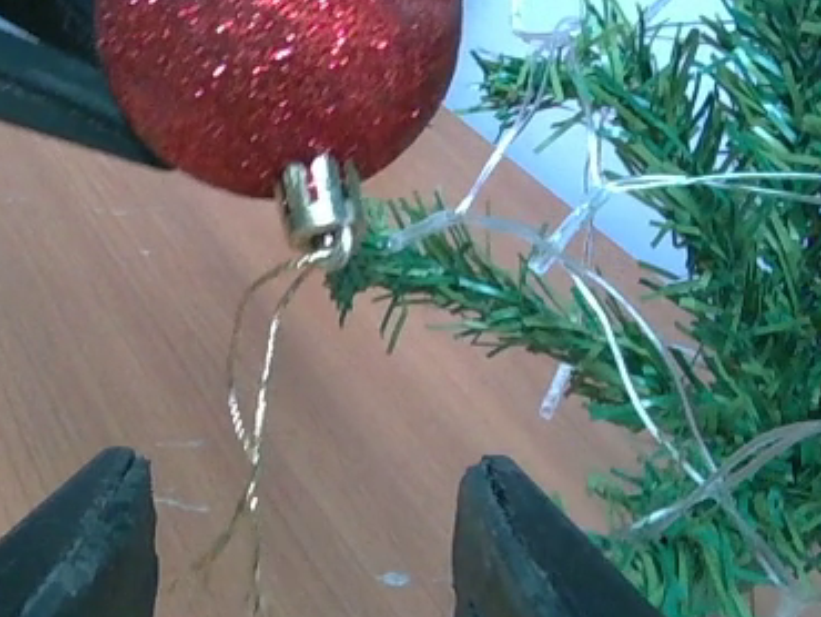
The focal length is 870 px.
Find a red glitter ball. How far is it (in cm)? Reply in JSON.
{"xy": [282, 7], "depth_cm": 9.9}
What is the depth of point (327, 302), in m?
0.47
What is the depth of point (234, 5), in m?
0.10
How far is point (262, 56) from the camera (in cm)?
10.1
